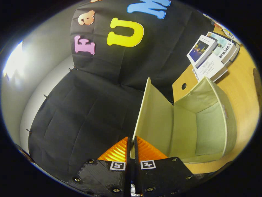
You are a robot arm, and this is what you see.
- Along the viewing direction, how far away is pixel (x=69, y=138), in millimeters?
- Its depth is about 621 mm.
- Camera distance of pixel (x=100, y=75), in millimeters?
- Around 1072 mm.
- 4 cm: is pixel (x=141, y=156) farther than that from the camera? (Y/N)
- Y
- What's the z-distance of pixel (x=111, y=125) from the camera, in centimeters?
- The depth is 78.2 cm.
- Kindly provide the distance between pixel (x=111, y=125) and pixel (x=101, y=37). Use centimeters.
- roughly 95.7 cm
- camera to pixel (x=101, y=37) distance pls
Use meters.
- Roughly 0.614 m from the viewpoint.
